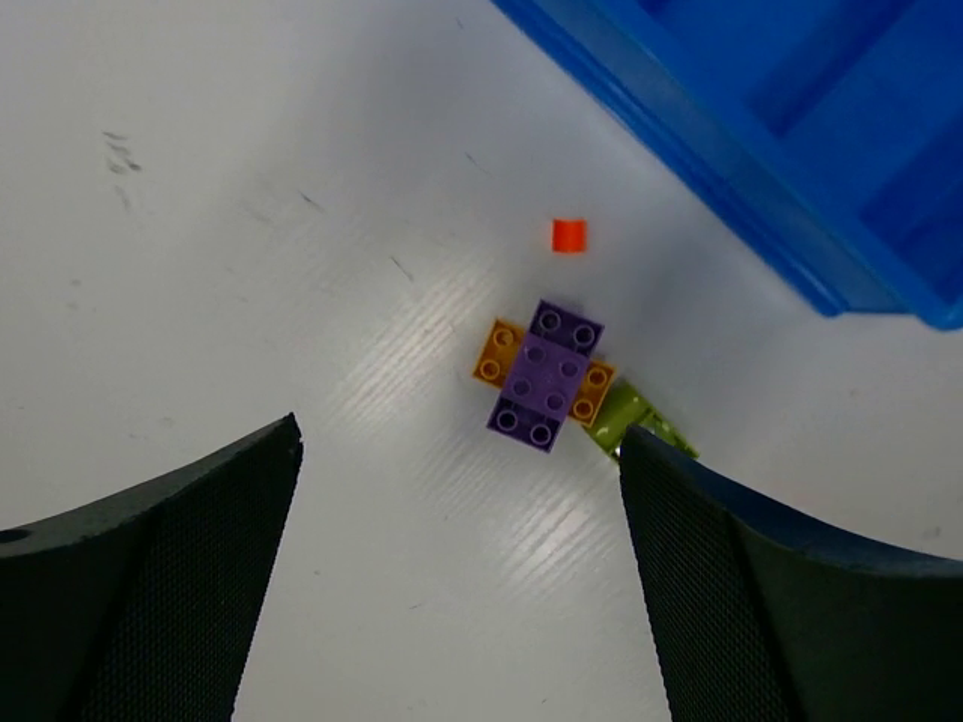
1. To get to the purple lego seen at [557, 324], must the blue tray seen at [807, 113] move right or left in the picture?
left
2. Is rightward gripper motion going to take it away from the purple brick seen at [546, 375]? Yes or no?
no
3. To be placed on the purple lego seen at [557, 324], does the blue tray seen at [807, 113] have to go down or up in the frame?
down
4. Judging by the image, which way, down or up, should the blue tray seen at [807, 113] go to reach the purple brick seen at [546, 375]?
down
